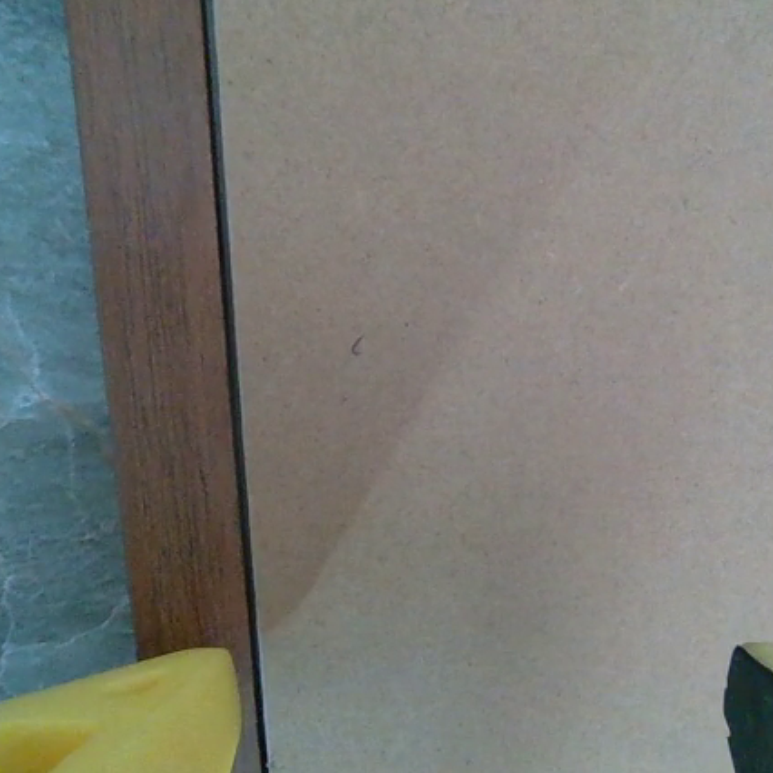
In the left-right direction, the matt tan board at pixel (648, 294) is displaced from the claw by 2.9 cm right.
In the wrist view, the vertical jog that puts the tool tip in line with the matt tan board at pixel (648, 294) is 3.8 cm up.
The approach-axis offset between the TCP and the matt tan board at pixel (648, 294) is 5.2 cm.
